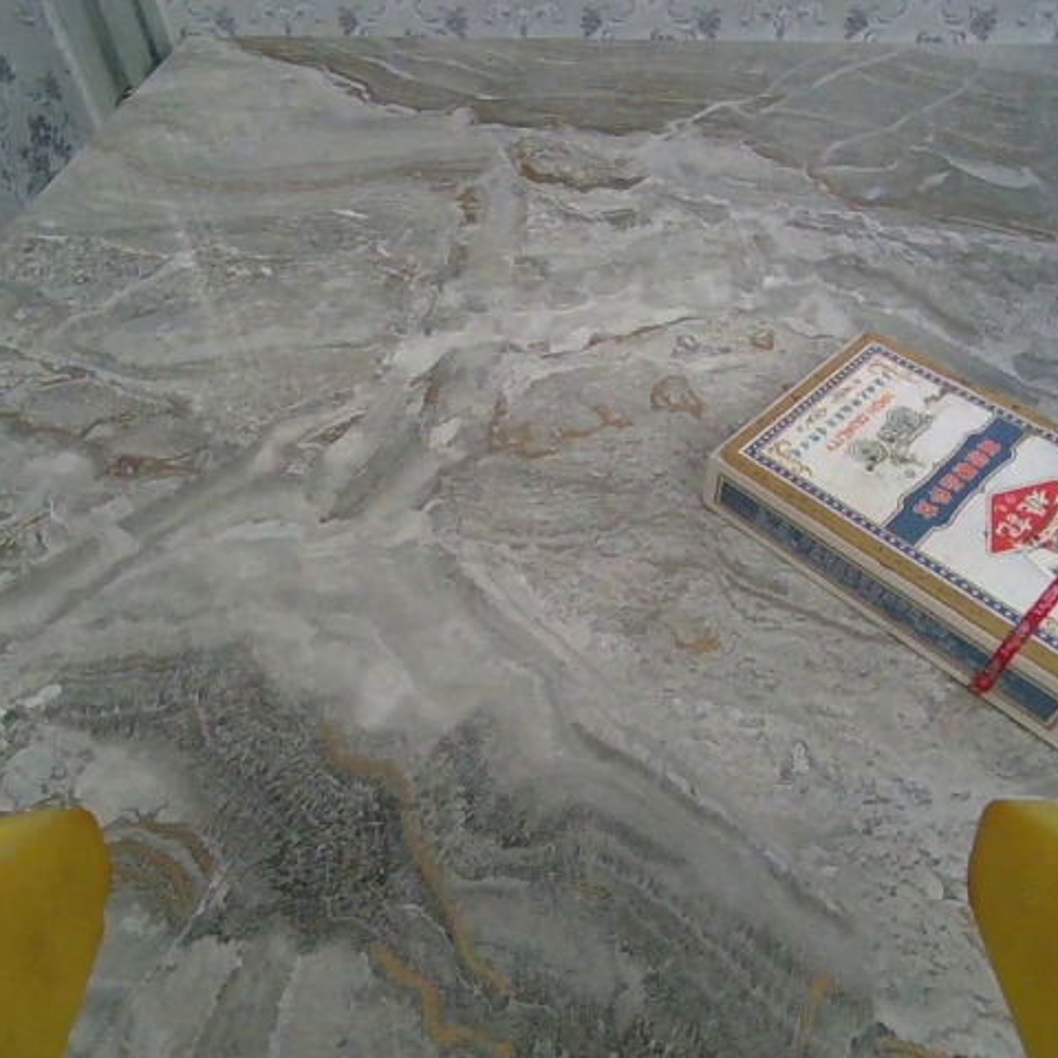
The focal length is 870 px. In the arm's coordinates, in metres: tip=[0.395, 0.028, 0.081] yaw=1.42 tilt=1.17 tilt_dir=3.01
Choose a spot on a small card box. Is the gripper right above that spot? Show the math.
Small card box: pixel (962, 530)
Where the gripper would land: (547, 1000)
Gap right in the image ≈ 0.084 m
Gap up in the image ≈ 0.080 m
Image right, in the arm's axes = (cos(yaw), sin(yaw)) = (cos(1.42), sin(1.42)) = (0.150, 0.989)
Image up, in the arm's axes = (-sin(yaw), cos(yaw)) = (-0.989, 0.150)
Move = gap right × image right + gap up × image up = 0.084 × (0.150, 0.989) + 0.080 × (-0.989, 0.150) = (-0.067, 0.095) m
Goal = tip + move = (0.395, 0.028) + (-0.067, 0.095) = (0.328, 0.123) m
Distance to move = √((-0.067)² + 0.095²) = 0.116 m
Lined up (within 0.02 m)? 0.116 ≥ 0.02, so no
